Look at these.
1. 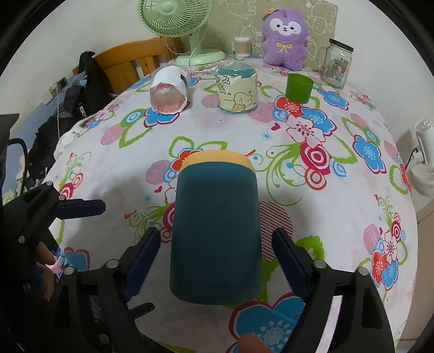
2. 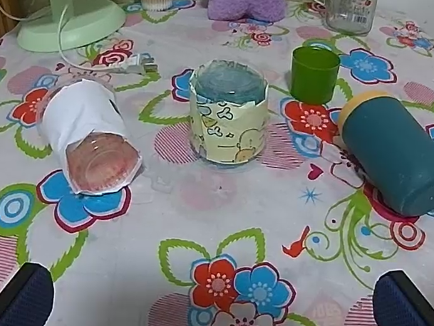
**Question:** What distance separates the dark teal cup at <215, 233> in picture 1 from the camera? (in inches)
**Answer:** 3.7

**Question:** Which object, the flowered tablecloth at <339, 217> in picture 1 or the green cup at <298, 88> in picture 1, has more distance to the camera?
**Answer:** green cup

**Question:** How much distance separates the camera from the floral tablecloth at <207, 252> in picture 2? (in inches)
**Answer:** 10.4

